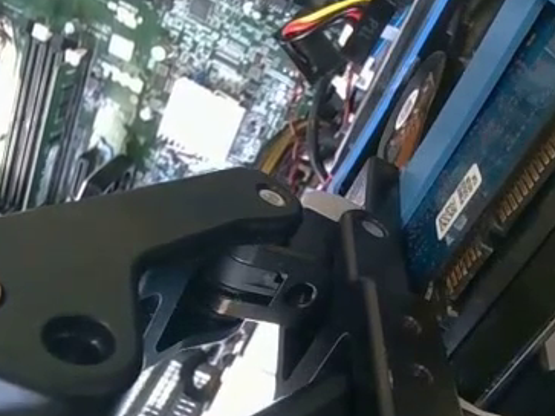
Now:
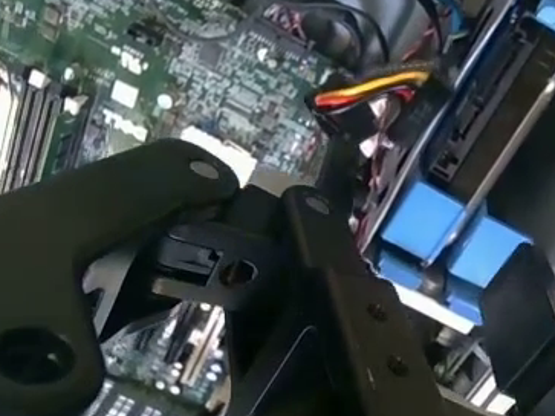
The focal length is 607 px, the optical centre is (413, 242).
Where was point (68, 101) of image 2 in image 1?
[68, 53]
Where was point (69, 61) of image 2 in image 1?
[69, 17]
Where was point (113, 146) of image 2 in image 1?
[112, 97]
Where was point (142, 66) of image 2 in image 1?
[137, 20]
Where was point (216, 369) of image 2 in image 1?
hidden
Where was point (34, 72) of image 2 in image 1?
[37, 26]
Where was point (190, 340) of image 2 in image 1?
hidden
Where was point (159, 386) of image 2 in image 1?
hidden
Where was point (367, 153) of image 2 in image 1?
[340, 92]
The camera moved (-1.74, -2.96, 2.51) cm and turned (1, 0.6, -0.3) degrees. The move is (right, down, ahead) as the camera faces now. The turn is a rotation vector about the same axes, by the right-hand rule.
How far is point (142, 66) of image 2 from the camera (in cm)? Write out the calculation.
Match in image 1: (137, 20)
Lens distortion: small
Corrected for the turn = (137, 20) rotated by (-1, -0.6, 0.3) degrees = (132, 29)
Parallax in y = 29 - 66 = -37 px
Pixels from centre = 29 - 242 = -213 px
Depth = (focal length · move down - pixels from centre · move ahead) / parallax = (607 · (-2.96) - (-213) · 2.51) / (-37) = (-1796.72 - (-534.63)) / (-37) = -1262.09 / (-37) = 34.1 cm
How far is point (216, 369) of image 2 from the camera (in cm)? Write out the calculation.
Match in image 1: hidden, so can't triangulate
Depth by eye ≈ 42.3 cm
